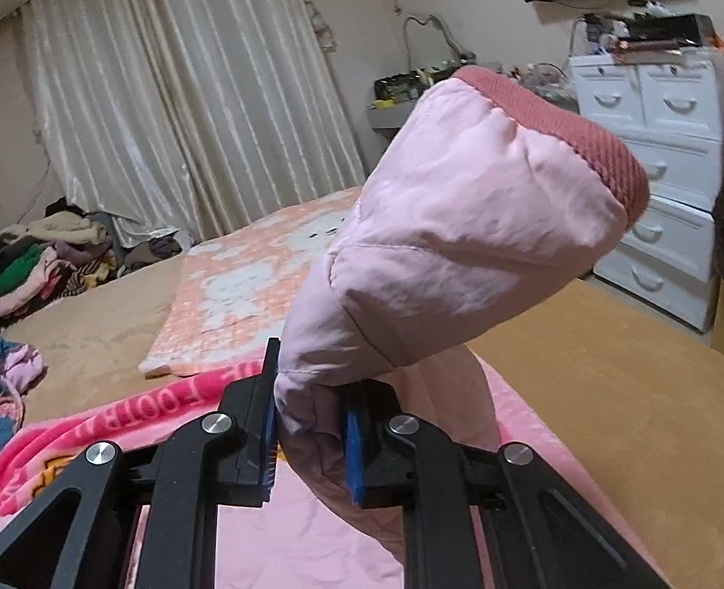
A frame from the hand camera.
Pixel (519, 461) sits 3 inches from the camera.
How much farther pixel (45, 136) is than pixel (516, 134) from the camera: 66 inches.
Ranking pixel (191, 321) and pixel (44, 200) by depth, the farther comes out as pixel (44, 200).
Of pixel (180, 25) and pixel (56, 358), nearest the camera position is pixel (56, 358).
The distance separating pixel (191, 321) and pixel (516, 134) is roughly 36 inches.
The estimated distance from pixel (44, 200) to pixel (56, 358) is 76 inches.
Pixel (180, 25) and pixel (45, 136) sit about 49 inches from each other.
